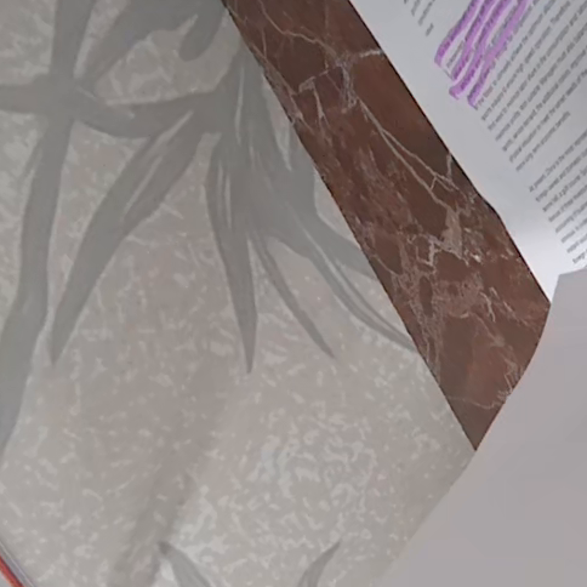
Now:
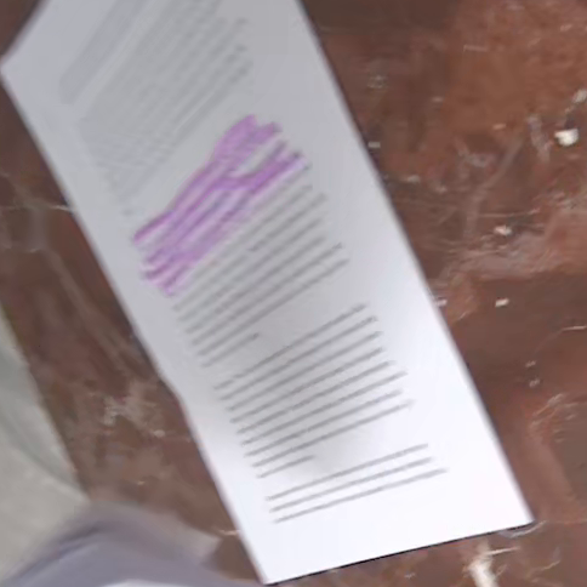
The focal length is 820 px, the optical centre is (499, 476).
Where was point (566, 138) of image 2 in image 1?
out of view
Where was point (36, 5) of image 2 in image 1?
out of view
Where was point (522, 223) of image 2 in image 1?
out of view
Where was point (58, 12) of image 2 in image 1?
out of view
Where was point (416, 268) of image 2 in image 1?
out of view
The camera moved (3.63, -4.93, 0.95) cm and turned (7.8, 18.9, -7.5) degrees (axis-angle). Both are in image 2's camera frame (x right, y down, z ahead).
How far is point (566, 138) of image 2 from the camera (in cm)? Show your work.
In image 1: out of view, so can't triangulate
Depth ≈ 27.2 cm
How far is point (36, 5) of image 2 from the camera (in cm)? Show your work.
In image 1: out of view, so can't triangulate
Depth ≈ 41.0 cm
